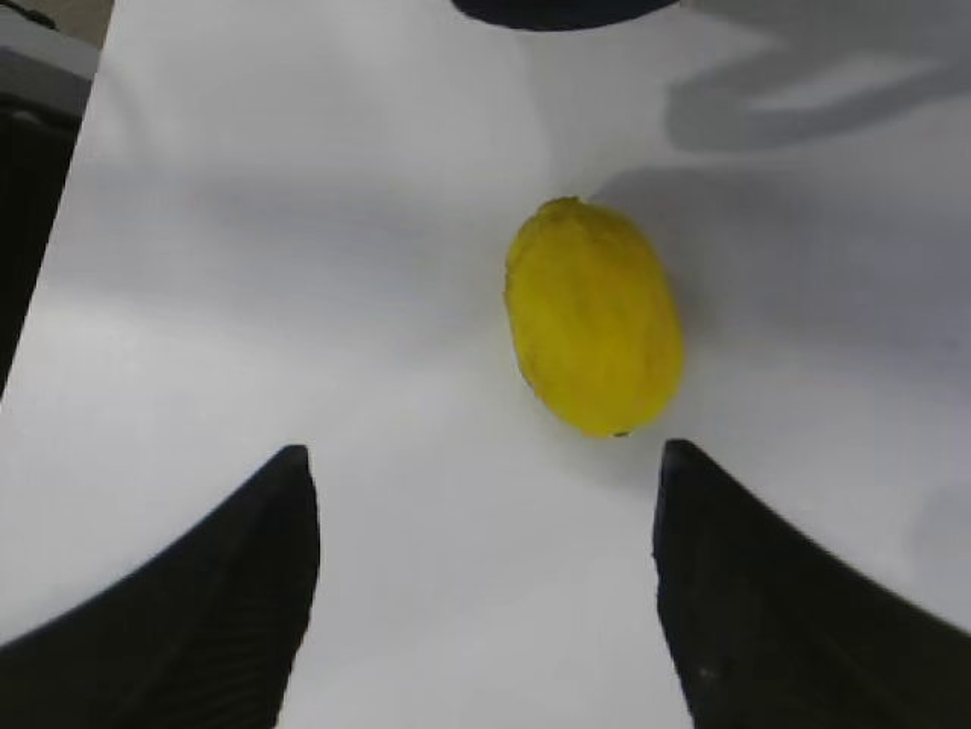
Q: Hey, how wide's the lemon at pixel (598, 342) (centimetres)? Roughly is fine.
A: Around 5cm across.
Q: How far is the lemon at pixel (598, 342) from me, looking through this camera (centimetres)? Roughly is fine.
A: It's 20cm away.
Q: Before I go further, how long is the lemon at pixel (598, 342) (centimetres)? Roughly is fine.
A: That's around 7cm.
